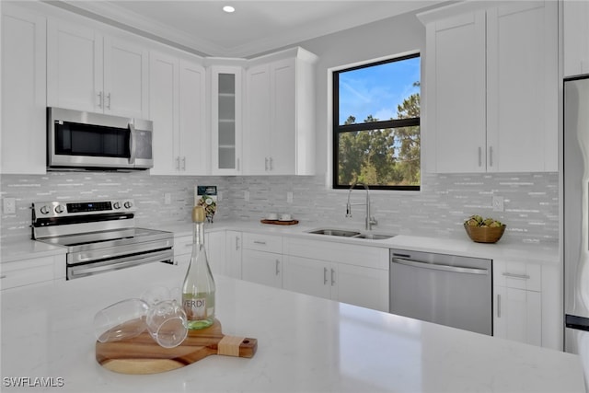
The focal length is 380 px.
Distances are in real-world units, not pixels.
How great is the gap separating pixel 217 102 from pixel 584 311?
11.1ft

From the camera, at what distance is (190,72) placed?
3699 millimetres

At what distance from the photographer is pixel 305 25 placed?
3.70m

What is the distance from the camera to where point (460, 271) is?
240 cm

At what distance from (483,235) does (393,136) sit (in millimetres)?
1215

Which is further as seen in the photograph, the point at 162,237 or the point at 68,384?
the point at 162,237

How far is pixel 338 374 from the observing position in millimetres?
827

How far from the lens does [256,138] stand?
3844mm

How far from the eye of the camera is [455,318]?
8.04 ft

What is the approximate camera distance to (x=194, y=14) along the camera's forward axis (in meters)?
3.45

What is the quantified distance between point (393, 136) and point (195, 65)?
81.2 inches

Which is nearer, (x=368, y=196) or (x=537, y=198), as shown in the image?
(x=537, y=198)

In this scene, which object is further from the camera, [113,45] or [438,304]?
[113,45]

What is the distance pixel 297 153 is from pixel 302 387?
292 cm

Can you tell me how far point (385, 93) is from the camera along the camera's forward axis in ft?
11.5

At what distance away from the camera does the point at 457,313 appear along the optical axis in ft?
7.99

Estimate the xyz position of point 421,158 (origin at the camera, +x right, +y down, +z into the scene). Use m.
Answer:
(1.07, -0.32, 3.16)

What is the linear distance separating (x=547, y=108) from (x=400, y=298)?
155 cm

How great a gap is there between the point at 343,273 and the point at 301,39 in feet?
8.02

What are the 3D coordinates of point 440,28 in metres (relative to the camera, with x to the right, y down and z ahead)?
(1.06, -1.22, 2.74)

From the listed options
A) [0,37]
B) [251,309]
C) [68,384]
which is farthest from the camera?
[0,37]

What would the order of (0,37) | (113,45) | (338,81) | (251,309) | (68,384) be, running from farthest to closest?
(338,81)
(113,45)
(0,37)
(251,309)
(68,384)

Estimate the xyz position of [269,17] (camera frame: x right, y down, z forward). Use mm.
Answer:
(-238, -1678, 3529)
